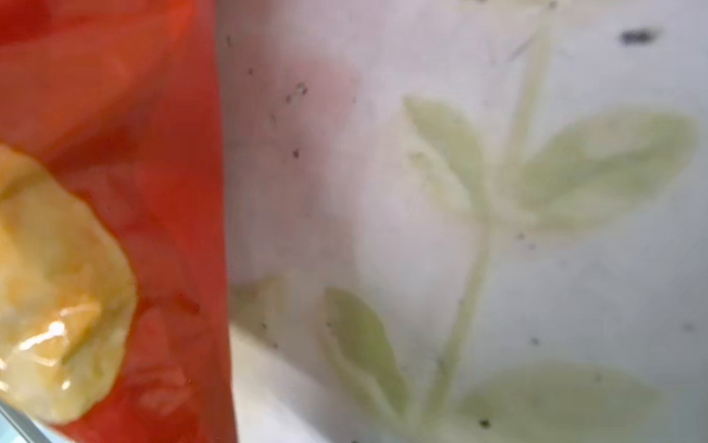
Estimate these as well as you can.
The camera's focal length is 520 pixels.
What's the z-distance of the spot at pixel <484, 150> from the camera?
3.6 inches
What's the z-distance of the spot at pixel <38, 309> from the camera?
2.3 inches
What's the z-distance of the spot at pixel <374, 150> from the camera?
3.8 inches
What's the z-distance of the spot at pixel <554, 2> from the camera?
3.2 inches
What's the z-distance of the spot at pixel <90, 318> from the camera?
2.5 inches
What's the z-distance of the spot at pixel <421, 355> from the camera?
4.1 inches
